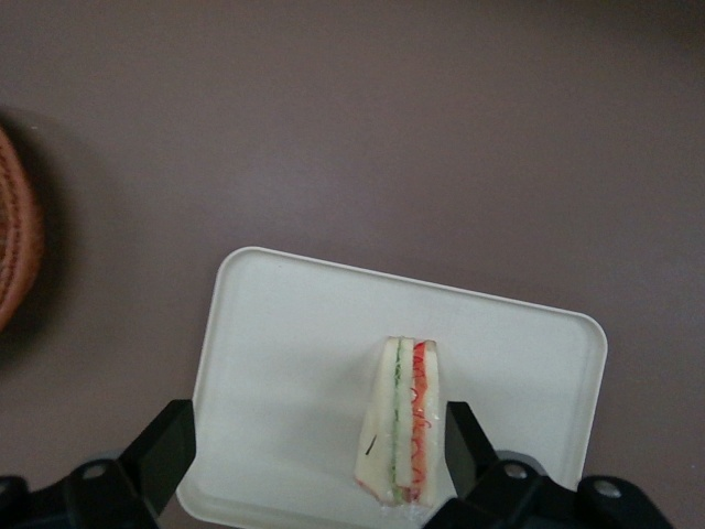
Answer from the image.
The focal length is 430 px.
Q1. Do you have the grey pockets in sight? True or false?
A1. false

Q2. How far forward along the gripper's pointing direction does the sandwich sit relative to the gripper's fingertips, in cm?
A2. 19.7

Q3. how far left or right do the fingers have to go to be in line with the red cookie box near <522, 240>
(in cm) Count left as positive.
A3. not in this picture

